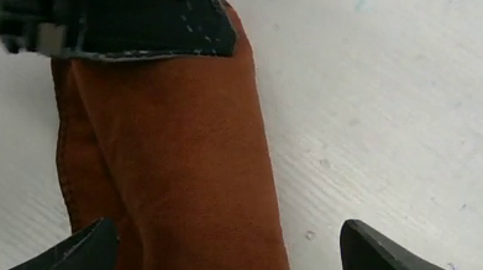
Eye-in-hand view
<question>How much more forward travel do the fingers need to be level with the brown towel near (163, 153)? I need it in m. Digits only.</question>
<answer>0.048</answer>
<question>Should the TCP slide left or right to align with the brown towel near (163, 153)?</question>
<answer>left</answer>
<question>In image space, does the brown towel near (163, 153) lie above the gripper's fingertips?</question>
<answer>yes</answer>
